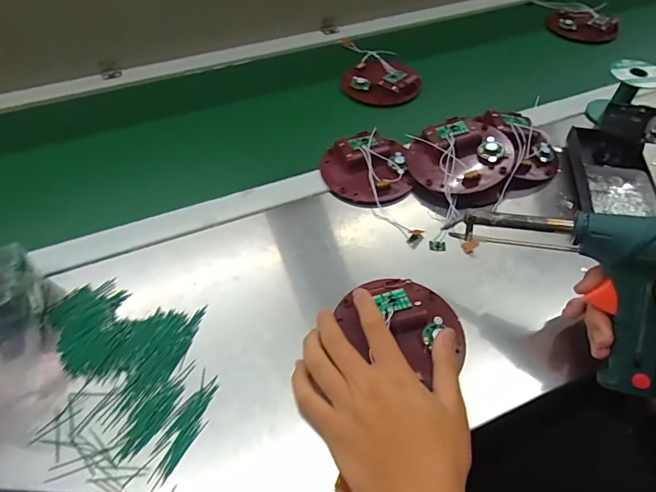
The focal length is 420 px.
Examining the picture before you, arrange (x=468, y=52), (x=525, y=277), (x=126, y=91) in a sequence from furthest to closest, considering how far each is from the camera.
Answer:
1. (x=468, y=52)
2. (x=126, y=91)
3. (x=525, y=277)

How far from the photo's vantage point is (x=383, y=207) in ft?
1.595

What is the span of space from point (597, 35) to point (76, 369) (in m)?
0.934

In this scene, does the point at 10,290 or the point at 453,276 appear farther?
the point at 453,276

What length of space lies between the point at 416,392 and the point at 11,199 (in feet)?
1.838

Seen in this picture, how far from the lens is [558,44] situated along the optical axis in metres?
0.751

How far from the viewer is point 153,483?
32.1 cm

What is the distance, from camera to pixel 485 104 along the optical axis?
0.855 metres

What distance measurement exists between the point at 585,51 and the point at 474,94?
19.7cm

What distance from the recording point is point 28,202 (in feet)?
1.815

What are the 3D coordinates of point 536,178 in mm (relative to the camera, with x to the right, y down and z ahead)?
(254, -82, 508)

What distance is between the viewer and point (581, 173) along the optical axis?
505 mm

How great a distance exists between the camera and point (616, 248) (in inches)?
12.33

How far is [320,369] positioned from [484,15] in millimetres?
818

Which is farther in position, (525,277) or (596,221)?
(525,277)

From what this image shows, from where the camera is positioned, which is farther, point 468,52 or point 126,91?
point 468,52

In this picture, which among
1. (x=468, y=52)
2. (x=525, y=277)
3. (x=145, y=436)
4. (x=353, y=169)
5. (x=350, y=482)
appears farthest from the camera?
(x=468, y=52)

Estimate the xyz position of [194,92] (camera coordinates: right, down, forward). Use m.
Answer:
(-0.224, -0.256, 0.696)

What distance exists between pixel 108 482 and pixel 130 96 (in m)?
0.562

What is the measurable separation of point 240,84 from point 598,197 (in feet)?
1.827

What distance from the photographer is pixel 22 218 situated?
552 millimetres

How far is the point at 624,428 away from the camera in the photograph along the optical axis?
1.583 feet

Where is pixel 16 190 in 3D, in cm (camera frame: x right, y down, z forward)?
(-40.9, -7.3, 54.8)
